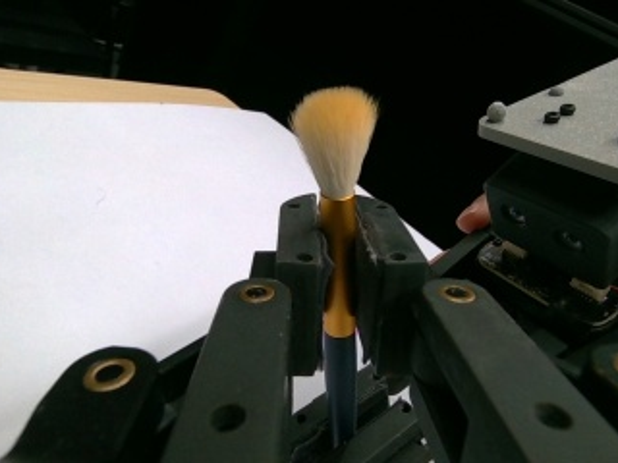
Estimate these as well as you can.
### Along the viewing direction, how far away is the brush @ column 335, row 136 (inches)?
approximately 3.5 inches

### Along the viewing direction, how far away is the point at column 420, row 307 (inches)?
approximately 3.0 inches

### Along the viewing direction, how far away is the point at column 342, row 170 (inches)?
approximately 3.6 inches

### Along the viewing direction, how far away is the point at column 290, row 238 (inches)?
approximately 3.5 inches

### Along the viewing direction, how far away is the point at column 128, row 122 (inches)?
approximately 16.0 inches

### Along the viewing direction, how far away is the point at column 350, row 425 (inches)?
approximately 4.6 inches

